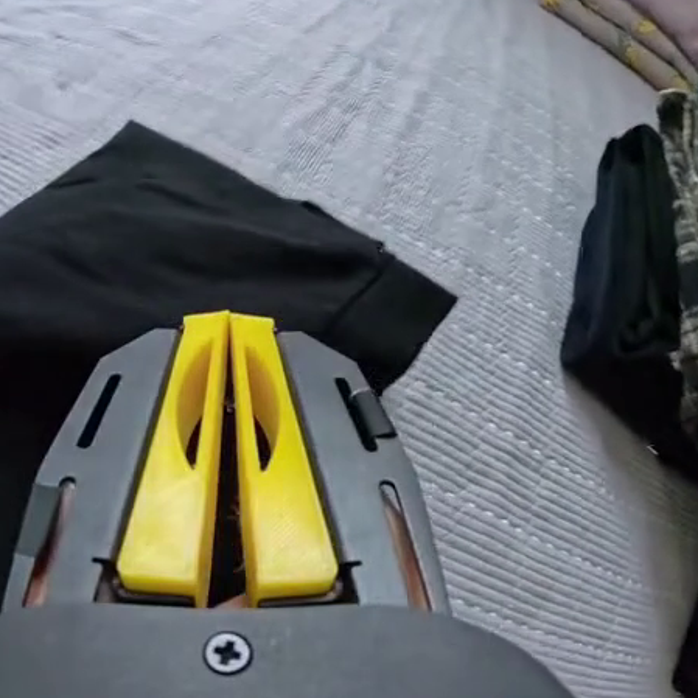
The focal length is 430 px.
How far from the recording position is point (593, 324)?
1.218 feet

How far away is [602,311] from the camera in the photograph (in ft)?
1.201

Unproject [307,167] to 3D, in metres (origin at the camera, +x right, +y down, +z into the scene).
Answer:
(-0.034, -0.167, 0.380)

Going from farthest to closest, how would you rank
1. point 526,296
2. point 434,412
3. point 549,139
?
point 549,139, point 526,296, point 434,412

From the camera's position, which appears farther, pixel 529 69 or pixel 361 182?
pixel 529 69

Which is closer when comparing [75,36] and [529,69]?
[75,36]

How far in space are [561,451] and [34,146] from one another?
527 mm

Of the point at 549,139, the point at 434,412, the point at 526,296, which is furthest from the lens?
the point at 549,139

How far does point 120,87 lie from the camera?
347mm

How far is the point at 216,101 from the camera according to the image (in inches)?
14.94

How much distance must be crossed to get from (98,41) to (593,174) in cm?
67.8

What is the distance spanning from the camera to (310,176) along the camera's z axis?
1.237 ft

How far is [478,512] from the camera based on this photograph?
302 mm

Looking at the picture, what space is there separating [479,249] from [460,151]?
0.141 m

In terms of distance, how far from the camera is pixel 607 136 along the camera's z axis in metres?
0.650

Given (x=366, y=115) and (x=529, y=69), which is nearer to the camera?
(x=366, y=115)

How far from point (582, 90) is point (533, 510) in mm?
781

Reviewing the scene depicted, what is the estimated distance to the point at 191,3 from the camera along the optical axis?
45.0 cm

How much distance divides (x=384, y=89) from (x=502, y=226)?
220mm

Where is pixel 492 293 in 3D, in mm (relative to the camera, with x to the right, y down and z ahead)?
(131, -48, 391)

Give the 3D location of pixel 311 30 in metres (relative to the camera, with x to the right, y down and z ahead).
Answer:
(-0.028, -0.428, 0.496)

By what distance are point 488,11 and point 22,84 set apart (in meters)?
0.895

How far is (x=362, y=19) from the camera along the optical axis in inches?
21.78
